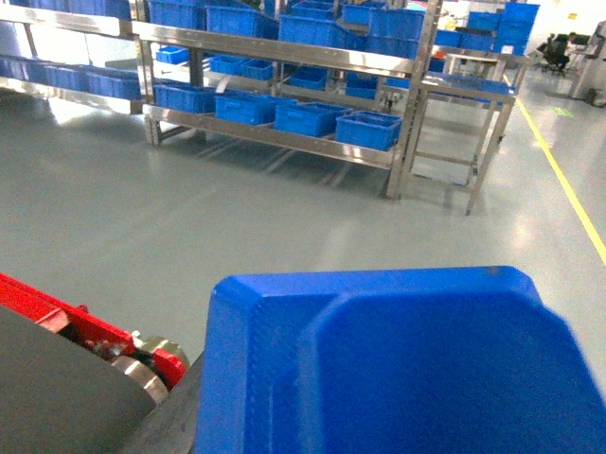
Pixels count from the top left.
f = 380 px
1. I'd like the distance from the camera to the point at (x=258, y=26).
I'd say 231 centimeters.
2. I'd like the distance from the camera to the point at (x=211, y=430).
I'd say 7 centimeters.
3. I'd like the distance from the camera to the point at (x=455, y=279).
I'd say 7 centimeters.
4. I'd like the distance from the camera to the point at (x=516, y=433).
I'd say 6 centimeters.
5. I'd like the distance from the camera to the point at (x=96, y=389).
I'd say 38 centimeters.
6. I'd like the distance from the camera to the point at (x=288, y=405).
I'd say 6 centimeters.
